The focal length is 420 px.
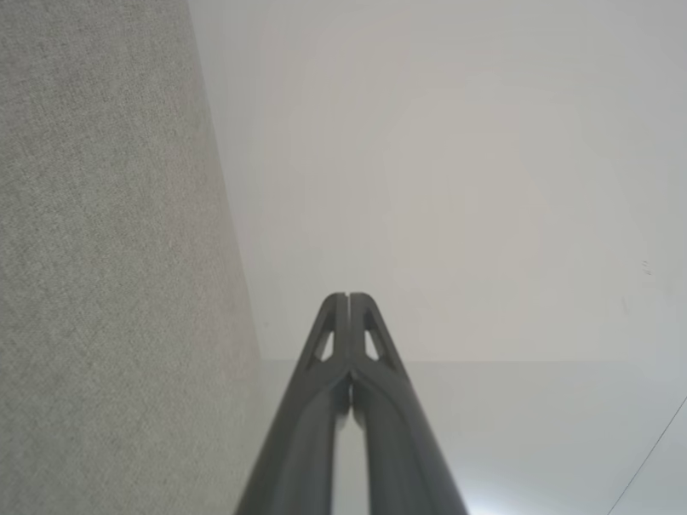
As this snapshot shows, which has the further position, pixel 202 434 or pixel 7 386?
pixel 202 434

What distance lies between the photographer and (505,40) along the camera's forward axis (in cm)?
44.2

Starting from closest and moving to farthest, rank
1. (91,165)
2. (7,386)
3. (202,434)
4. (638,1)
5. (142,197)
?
(7,386) → (91,165) → (142,197) → (202,434) → (638,1)

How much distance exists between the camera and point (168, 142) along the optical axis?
299 millimetres

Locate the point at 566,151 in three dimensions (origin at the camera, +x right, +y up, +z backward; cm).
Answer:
(26.7, 12.8, -49.1)

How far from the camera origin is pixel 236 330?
0.46m

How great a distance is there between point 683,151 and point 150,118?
1.875 ft

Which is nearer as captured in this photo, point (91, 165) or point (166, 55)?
point (91, 165)

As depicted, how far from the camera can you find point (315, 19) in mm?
442

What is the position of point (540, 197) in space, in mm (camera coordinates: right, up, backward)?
(250, 77, -523)

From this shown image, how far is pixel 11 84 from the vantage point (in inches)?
6.18

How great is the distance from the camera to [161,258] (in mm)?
271

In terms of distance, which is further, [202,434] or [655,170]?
[655,170]

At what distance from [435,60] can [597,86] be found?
18.4 centimetres

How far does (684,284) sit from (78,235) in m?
0.72

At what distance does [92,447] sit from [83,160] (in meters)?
0.14

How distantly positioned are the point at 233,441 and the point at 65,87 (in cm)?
35.5

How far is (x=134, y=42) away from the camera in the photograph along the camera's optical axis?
24.9 centimetres

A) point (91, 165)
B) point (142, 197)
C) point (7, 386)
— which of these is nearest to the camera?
point (7, 386)

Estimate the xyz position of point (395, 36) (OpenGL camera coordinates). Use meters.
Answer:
(0.056, 0.236, -0.444)

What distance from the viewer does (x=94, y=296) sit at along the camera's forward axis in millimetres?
203

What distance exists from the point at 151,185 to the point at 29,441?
156 mm

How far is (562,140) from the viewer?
0.48 meters
